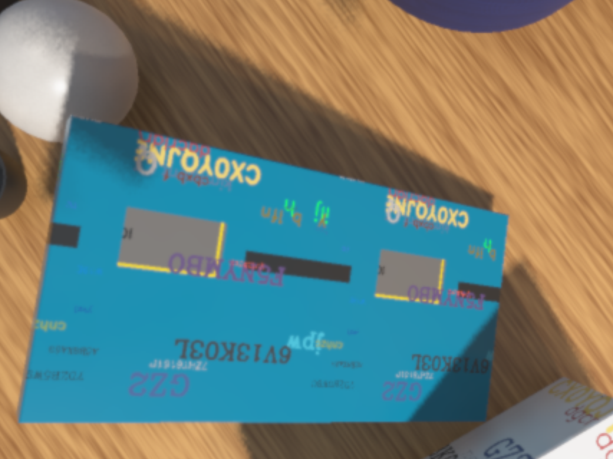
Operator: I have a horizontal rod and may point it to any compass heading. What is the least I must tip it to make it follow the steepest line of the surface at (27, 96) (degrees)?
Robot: 37
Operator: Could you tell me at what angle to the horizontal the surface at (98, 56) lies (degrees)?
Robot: 49
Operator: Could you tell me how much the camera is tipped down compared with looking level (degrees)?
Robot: 85
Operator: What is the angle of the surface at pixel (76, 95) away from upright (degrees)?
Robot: 42
